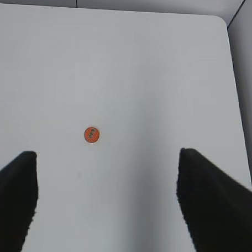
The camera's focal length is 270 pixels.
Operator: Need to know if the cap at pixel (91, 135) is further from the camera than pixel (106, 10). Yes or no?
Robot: no
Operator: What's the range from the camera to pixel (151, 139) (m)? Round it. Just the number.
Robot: 0.54
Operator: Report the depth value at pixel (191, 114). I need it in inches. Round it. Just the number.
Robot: 22
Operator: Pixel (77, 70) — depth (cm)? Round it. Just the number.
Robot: 58
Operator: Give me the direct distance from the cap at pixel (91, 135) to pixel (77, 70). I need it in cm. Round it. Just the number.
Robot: 15
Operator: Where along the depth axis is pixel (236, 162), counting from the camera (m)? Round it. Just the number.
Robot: 0.53
